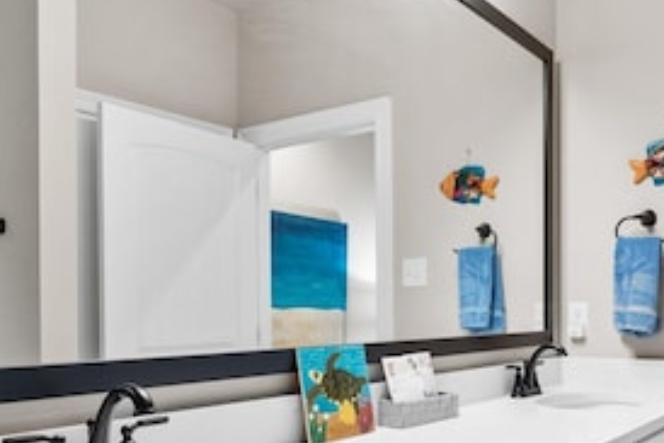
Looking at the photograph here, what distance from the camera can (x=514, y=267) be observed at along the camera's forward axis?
84.0 inches

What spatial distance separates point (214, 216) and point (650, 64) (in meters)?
1.55

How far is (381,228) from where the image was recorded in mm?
1739

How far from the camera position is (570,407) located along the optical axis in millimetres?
1917

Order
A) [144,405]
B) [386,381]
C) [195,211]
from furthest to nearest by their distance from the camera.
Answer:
[386,381] → [195,211] → [144,405]

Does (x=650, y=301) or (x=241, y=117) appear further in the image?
(x=650, y=301)

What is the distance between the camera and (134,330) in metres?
1.24

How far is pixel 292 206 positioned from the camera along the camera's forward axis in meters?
1.51

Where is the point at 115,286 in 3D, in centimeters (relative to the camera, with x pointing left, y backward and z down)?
(33, -123, 11)

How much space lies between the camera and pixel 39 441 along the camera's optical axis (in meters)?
1.05

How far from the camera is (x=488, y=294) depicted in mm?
2025

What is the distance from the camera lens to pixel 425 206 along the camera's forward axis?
6.15ft

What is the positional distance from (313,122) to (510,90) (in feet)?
2.97

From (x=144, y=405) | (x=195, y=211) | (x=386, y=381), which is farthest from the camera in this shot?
(x=386, y=381)

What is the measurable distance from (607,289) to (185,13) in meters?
1.52

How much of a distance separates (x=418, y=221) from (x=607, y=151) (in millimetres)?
820

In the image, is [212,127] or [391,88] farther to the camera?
[391,88]

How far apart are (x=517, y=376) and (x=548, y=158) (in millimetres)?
791

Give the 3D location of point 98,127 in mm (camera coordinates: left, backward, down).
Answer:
(348, -1230, -142)

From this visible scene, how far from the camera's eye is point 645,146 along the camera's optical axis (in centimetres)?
211

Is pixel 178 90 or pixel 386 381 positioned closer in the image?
pixel 178 90

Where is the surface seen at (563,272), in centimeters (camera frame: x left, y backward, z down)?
(-81, -228, 17)

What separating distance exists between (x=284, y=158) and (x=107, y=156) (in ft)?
1.19
